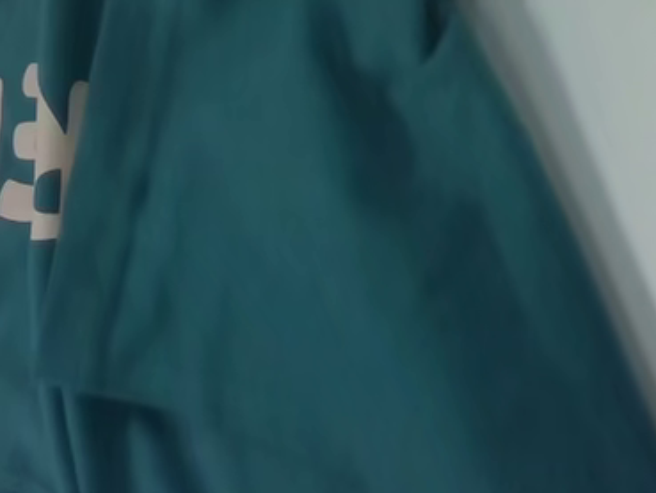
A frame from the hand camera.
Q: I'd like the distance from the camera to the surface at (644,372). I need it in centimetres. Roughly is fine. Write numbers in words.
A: twenty-one centimetres
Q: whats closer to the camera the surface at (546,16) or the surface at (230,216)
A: the surface at (546,16)
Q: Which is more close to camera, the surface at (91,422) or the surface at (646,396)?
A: the surface at (646,396)
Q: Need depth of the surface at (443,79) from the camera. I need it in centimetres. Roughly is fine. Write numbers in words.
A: twenty-four centimetres
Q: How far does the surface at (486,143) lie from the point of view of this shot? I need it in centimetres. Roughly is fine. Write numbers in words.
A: twenty-three centimetres
